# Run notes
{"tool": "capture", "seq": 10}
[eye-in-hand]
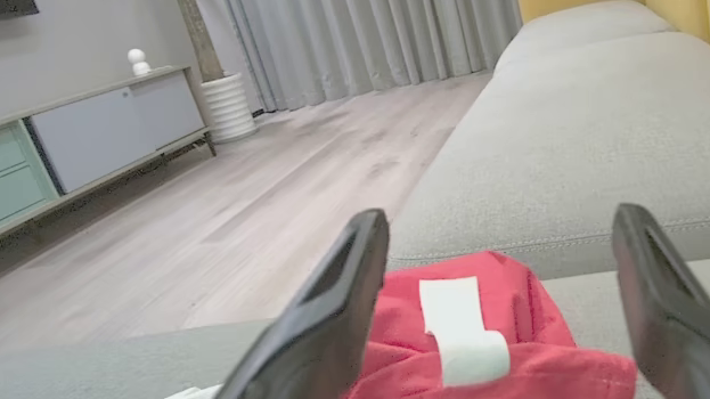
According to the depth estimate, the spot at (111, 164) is 258 cm from the camera.
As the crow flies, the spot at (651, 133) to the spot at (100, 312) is 147 cm.
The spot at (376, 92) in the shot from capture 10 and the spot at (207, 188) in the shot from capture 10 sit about 155 cm from each other.
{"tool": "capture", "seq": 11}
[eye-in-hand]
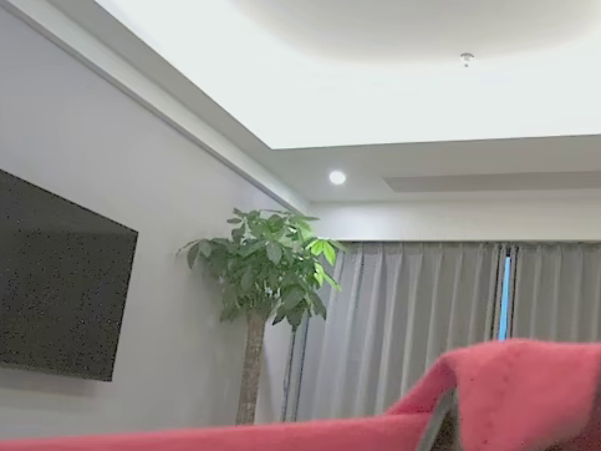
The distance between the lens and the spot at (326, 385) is 404 cm.
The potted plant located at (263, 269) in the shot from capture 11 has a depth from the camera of 354 cm.
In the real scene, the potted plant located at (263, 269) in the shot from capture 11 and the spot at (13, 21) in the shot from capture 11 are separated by 145 cm, point to point.
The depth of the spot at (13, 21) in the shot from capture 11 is 291 cm.
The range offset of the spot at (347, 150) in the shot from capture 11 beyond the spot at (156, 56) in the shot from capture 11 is 53 cm.
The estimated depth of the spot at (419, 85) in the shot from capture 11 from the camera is 315 cm.
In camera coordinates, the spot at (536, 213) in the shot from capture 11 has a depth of 368 cm.
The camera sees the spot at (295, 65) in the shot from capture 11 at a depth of 326 cm.
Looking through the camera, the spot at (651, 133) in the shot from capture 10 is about 61 cm away.
